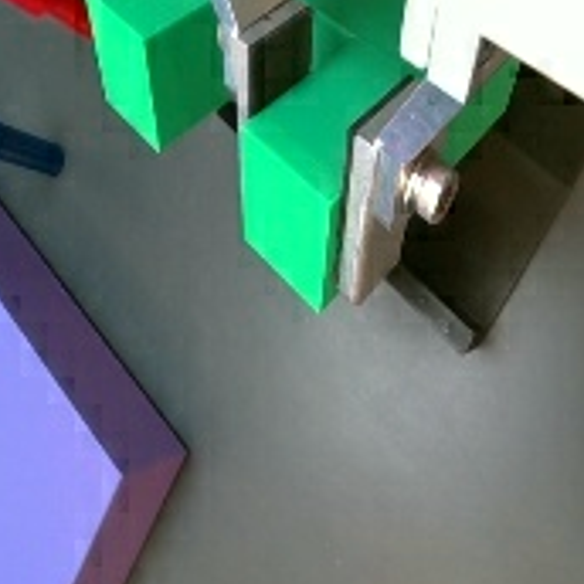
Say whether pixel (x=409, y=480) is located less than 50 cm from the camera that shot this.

Yes.

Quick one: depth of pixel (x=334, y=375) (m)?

Around 0.246 m.

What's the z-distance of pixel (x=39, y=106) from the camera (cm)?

Around 33.0 cm.

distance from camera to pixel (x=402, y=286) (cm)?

Around 18.6 cm.

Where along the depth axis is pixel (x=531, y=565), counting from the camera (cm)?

Around 20.9 cm.

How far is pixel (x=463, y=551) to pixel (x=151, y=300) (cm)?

Around 18.2 cm.

